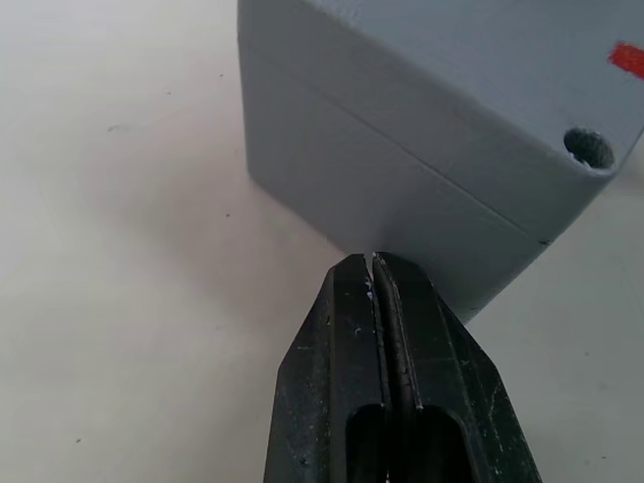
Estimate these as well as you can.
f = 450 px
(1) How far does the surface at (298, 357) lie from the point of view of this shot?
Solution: 0.066 meters
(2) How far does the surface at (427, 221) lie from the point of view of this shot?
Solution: 0.082 meters
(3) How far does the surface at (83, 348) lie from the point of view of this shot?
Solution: 0.098 meters
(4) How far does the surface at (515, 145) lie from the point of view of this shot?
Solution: 0.062 meters
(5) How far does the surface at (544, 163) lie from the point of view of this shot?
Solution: 0.061 meters
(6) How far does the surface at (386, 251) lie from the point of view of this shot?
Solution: 0.095 meters
